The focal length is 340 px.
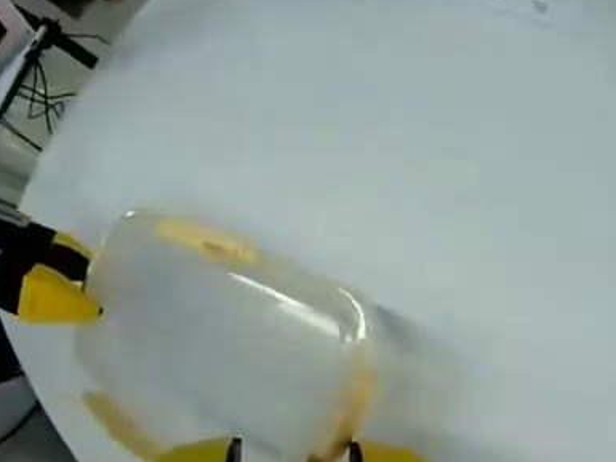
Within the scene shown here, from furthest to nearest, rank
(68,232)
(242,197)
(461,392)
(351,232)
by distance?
(68,232) > (242,197) > (351,232) > (461,392)

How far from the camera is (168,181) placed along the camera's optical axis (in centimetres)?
28.8

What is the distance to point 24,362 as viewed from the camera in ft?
1.040

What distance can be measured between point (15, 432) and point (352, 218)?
0.474 m

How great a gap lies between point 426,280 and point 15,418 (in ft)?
1.654

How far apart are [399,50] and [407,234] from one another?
6.42 inches

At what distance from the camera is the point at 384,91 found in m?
0.235

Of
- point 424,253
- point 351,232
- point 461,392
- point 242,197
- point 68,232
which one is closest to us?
point 461,392

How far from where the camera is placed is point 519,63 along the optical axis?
205 millimetres

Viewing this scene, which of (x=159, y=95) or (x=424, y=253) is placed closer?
(x=424, y=253)

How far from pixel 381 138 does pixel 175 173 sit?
18.0 centimetres

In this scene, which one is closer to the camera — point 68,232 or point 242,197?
point 242,197

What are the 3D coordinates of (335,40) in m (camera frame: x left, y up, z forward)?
(-0.026, 0.176, 0.276)

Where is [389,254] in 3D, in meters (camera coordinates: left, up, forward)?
(-0.047, -0.013, 0.193)

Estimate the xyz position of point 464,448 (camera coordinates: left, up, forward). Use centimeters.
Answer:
(-8.7, -11.1, 13.9)

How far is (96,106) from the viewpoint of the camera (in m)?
0.431

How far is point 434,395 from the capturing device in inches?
6.17

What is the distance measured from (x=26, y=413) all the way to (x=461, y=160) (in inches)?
21.70

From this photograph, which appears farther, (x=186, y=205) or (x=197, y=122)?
(x=197, y=122)

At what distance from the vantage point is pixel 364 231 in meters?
0.204

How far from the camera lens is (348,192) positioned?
0.217 m

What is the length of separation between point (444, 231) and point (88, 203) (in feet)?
1.207

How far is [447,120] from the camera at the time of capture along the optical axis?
0.688 feet
